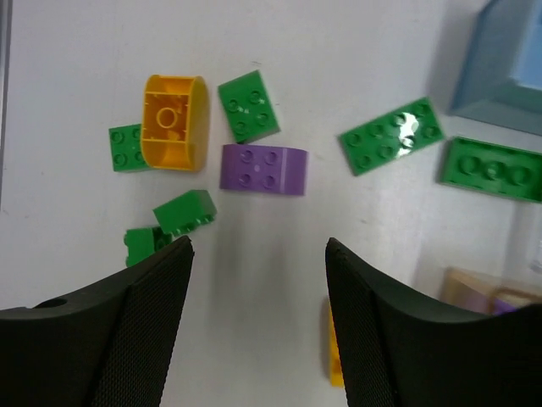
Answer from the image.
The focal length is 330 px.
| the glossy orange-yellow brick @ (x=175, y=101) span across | 4.6 centimeters |
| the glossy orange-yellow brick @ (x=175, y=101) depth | 21.1 centimeters |
